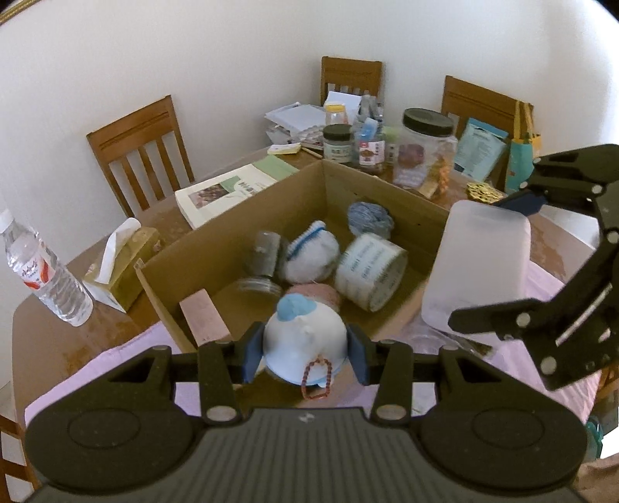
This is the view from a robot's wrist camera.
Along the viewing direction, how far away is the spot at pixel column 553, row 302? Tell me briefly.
From the lens, the spot at pixel column 553, row 302 is about 9.1 centimetres away.

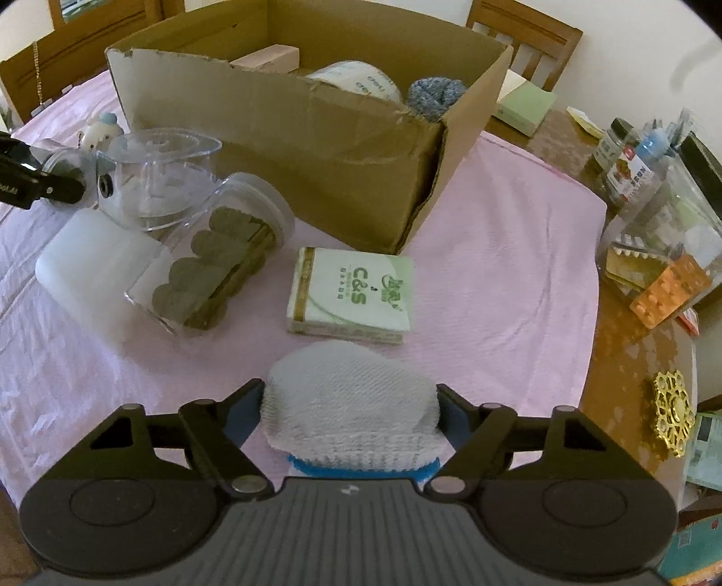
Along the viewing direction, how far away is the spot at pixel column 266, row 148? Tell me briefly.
From the lens, the spot at pixel column 266, row 148 is about 16.6 centimetres away.

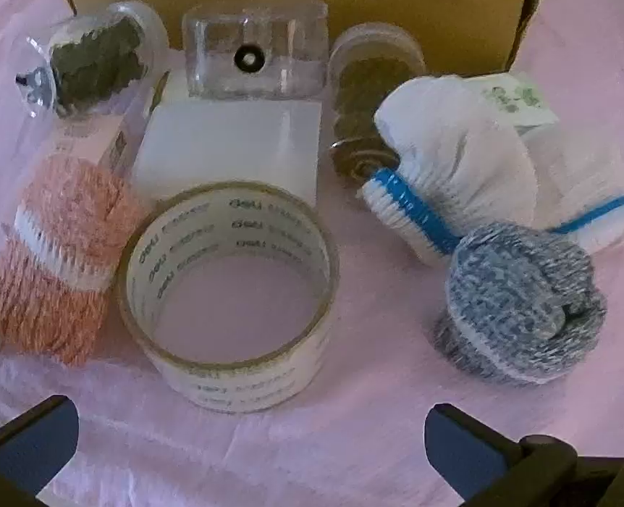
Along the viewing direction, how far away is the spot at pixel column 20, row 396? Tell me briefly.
From the lens, the spot at pixel column 20, row 396 is about 20.7 centimetres away.

